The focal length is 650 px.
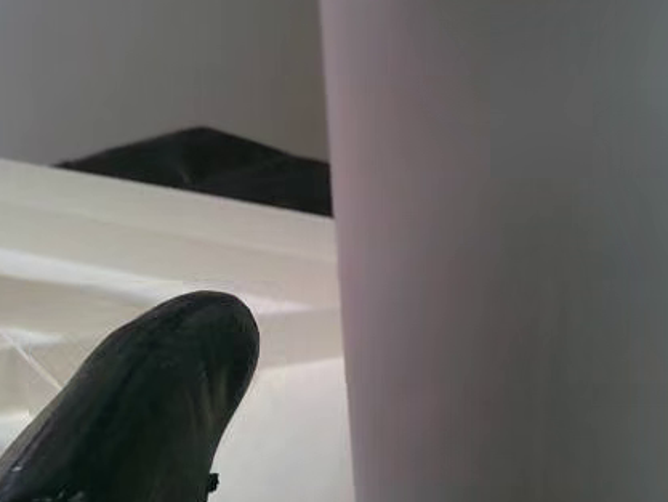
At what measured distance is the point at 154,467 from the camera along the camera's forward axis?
68mm

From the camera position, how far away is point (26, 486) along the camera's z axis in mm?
60

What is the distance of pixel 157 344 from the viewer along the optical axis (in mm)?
77

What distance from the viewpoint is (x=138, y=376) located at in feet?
0.23

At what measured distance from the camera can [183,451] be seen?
0.07 m

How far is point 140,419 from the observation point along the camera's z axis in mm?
68

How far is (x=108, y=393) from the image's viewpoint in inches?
2.69

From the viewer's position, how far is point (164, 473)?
0.07m

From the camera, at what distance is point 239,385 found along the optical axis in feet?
0.32
